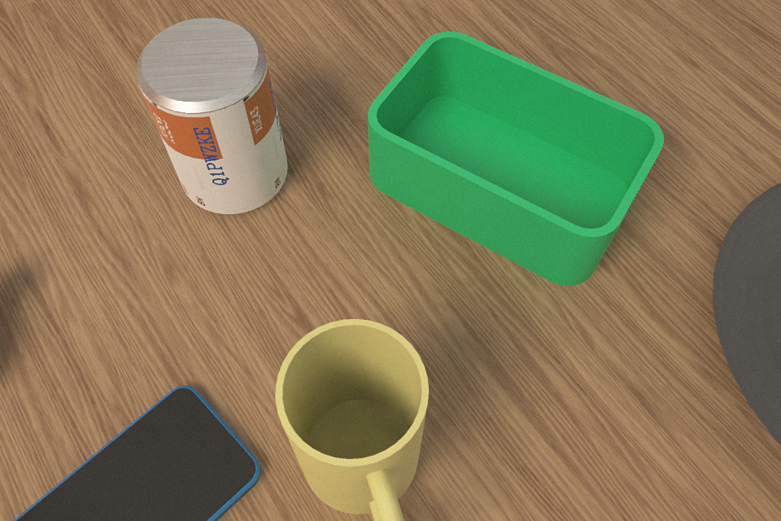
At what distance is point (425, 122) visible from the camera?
518 millimetres

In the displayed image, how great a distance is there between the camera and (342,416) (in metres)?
0.408

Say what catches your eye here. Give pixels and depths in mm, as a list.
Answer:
- can [215, 113]: 390 mm

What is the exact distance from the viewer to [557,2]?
1.923 feet

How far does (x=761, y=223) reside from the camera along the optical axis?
46.1 cm

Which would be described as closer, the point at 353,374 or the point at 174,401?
the point at 353,374

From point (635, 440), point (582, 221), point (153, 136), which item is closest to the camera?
point (635, 440)

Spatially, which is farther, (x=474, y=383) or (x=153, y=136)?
(x=153, y=136)

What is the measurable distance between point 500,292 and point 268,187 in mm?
168

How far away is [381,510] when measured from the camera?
0.974 feet

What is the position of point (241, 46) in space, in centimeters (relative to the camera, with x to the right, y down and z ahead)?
(-8.6, -12.3, 40.6)

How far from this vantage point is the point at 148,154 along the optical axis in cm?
50.5

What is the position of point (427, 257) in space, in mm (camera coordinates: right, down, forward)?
(24, -2, 465)

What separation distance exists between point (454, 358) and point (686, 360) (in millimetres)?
142

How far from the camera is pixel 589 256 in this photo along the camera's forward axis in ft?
1.389

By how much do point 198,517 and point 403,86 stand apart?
0.291 meters

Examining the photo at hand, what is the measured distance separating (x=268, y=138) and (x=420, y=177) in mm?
98

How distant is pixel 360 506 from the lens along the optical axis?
36.7 cm
